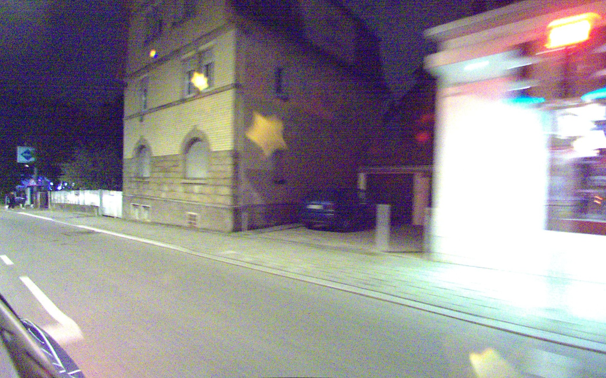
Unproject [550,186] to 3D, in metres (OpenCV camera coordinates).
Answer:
(3.84, -0.02, 4.80)

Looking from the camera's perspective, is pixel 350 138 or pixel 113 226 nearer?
pixel 113 226

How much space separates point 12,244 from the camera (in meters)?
8.52

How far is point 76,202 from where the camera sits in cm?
2159

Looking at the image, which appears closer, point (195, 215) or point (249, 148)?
point (249, 148)

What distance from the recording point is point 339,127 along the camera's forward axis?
565 inches

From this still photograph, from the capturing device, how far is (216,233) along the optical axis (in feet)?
31.2

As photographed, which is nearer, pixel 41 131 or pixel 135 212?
pixel 135 212

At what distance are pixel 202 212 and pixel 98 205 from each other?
11.2 metres

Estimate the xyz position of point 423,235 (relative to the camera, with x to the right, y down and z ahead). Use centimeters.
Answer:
(352, 129, 884)

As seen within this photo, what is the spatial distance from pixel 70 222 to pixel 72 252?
8917 mm

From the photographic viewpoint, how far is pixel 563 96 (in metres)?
3.50

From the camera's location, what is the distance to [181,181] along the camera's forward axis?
12.2 meters

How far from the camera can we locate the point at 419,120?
24.5m

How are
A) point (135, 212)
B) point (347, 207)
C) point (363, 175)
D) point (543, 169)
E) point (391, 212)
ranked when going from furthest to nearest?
point (135, 212)
point (363, 175)
point (391, 212)
point (347, 207)
point (543, 169)

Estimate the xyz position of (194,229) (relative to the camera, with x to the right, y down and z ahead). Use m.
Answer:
(-3.42, 1.35, 10.43)

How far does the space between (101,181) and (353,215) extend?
59.1 ft

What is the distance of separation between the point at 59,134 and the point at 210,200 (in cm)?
3129

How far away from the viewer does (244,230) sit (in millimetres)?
10051

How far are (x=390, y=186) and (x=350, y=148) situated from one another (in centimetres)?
296

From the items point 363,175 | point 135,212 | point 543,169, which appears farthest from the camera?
point 135,212

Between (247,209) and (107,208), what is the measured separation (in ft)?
38.2

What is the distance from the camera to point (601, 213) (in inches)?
197
